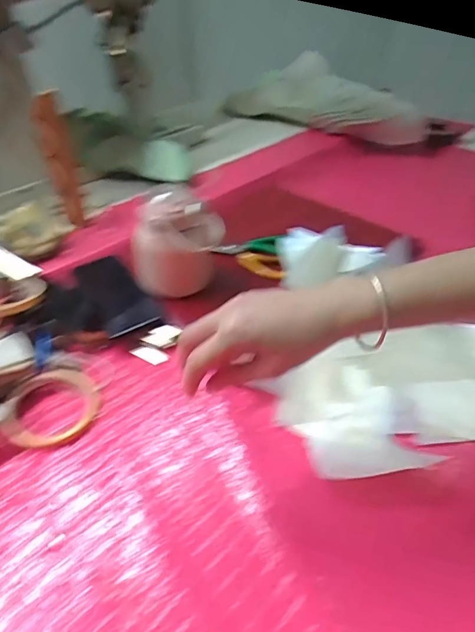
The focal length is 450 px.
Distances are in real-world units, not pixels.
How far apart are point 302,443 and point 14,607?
26.9cm

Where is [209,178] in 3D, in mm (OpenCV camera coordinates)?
(-58, -285, 924)

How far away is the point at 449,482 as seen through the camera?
0.391m

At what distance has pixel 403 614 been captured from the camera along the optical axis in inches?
12.69

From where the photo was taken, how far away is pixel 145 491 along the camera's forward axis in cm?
40.8

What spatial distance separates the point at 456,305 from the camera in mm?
317

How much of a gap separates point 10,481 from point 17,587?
0.331 ft

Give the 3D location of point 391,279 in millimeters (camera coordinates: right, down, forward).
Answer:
(110, -26, 319)

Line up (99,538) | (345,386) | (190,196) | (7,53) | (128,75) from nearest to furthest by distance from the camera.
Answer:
(99,538) → (345,386) → (190,196) → (7,53) → (128,75)

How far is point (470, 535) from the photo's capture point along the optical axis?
0.364 meters

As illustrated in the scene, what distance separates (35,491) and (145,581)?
0.452ft

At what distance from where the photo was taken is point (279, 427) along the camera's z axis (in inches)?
18.06

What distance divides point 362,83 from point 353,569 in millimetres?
942

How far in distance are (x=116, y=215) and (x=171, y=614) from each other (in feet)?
1.943

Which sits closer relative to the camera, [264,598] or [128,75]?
[264,598]

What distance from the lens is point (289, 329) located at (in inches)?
12.06

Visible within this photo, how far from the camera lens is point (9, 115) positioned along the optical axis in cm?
77.5

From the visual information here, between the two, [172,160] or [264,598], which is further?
[172,160]

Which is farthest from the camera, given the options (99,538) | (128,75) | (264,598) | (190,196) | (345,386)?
(128,75)

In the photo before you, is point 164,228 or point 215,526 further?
point 164,228

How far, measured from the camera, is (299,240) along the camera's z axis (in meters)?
0.661

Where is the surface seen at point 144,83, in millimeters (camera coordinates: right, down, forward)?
(-209, -526, 1009)

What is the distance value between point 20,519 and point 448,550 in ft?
1.171
